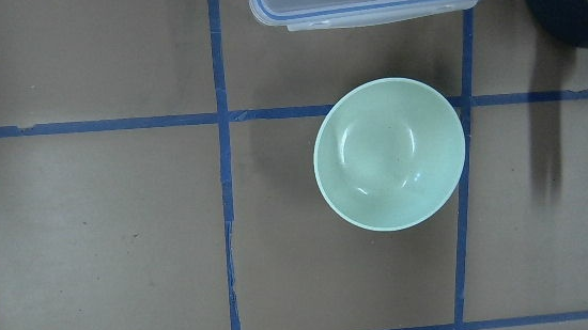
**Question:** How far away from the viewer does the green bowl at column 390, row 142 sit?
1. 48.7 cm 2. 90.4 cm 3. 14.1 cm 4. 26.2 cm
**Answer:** 1

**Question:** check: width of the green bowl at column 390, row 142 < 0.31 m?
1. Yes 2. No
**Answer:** 1

